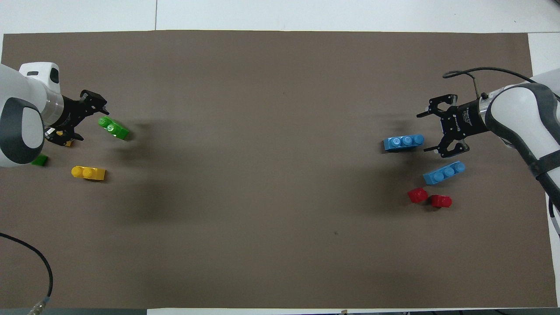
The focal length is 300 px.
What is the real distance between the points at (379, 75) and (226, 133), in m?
0.480
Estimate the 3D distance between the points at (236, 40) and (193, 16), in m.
0.154
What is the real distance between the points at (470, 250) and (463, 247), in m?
0.021
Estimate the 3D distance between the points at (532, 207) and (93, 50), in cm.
134.7
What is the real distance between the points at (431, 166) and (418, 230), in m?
0.182
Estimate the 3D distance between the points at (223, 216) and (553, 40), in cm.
110.4
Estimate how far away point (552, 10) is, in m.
0.907
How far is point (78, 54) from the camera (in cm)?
89.0
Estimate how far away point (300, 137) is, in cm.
86.8
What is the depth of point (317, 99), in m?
0.881
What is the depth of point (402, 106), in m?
0.877
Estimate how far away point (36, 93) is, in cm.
54.5
